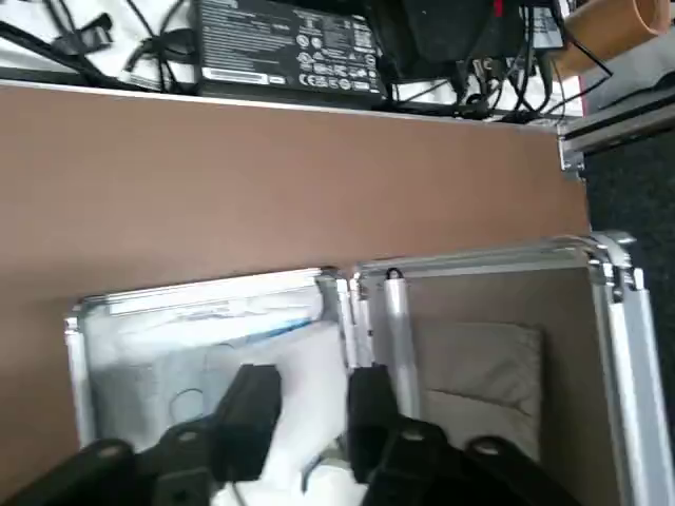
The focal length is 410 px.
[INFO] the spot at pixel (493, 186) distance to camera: 0.516 meters
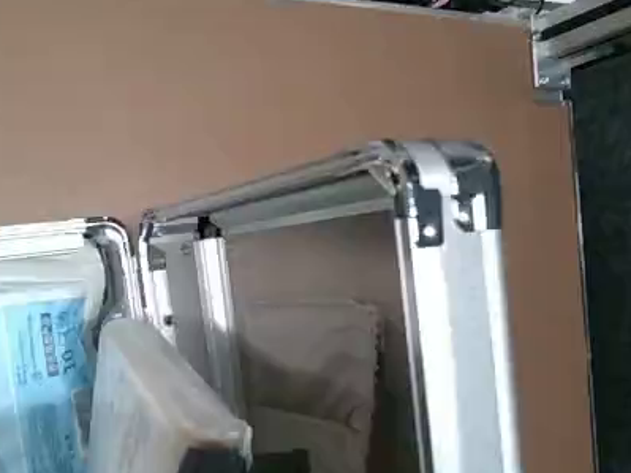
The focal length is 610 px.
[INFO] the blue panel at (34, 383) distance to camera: 0.255 meters
